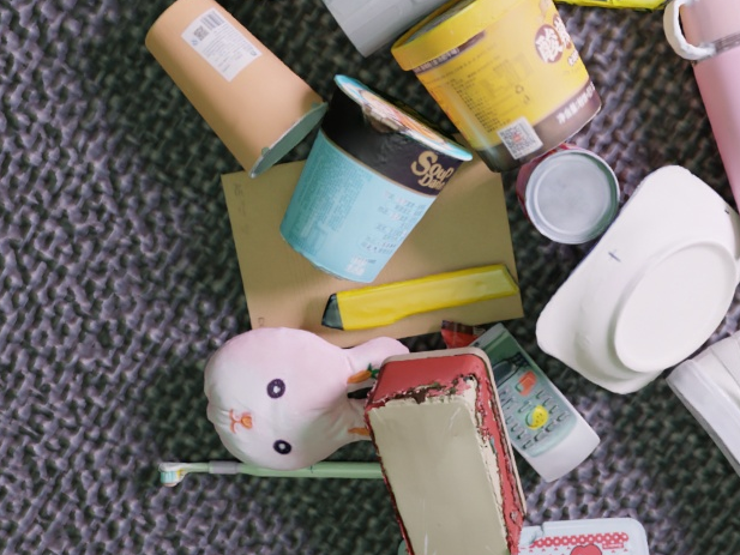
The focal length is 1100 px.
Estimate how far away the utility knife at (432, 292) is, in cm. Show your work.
Edge pixels: (322, 316), (515, 281)
Physical size parallel to the image plane ≈ 14.9 cm
Size in the image = √((515 - 322)² + (316 - 281)²) = 196 px
Distance from the camera = focal length × physical size / size in the image = 1100 × 14.9 / 196 = 83.6 cm
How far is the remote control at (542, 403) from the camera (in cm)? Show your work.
Edge pixels: (471, 343), (577, 466)
Physical size parallel to the image plane ≈ 12.5 cm
Size in the image = √((577 - 471)² + (466 - 343)²) = 162 px
Distance from the camera = focal length × physical size / size in the image = 1100 × 12.5 / 162 = 84.9 cm
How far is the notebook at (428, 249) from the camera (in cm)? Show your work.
Edge pixels: (236, 255), (515, 255)
Physical size parallel to the image plane ≈ 21.4 cm
Size in the image = 515 - 236 = 279 px
Distance from the camera = focal length × physical size / size in the image = 1100 × 21.4 / 279 = 84.4 cm
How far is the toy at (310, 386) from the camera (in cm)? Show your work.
Edge pixels: (213, 353), (408, 352)
Physical size parallel to the image plane ≈ 14.9 cm
Size in the image = √((408 - 213)² + (353 - 352)²) = 195 px
Distance from the camera = focal length × physical size / size in the image = 1100 × 14.9 / 195 = 84.1 cm
